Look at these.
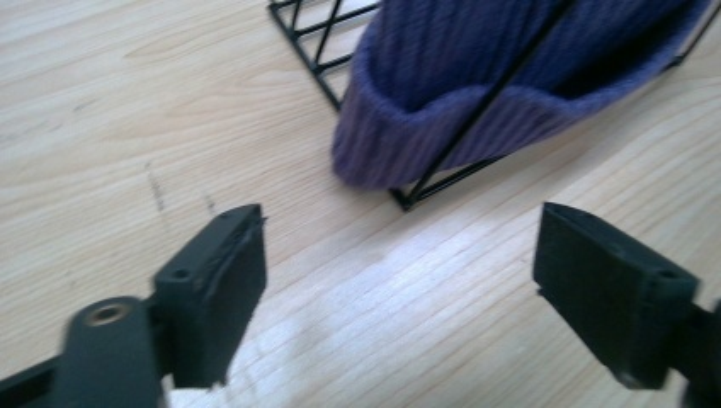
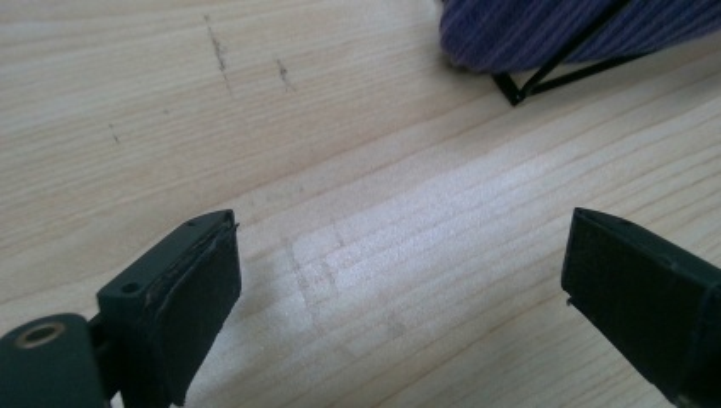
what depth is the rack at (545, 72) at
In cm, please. 13.5 centimeters
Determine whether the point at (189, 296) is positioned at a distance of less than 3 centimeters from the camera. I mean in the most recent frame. No
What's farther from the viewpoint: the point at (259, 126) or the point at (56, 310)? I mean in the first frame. The point at (259, 126)
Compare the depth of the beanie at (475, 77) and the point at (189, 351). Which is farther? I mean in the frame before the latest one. The beanie at (475, 77)
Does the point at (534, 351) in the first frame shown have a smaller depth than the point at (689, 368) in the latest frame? No
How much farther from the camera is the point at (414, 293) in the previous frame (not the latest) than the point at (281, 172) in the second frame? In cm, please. 2.5 centimeters
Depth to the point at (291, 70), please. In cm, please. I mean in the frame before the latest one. 21.0 centimeters
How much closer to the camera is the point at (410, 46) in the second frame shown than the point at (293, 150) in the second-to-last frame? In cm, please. 3.5 centimeters
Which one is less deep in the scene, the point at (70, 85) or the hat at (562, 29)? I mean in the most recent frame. The hat at (562, 29)
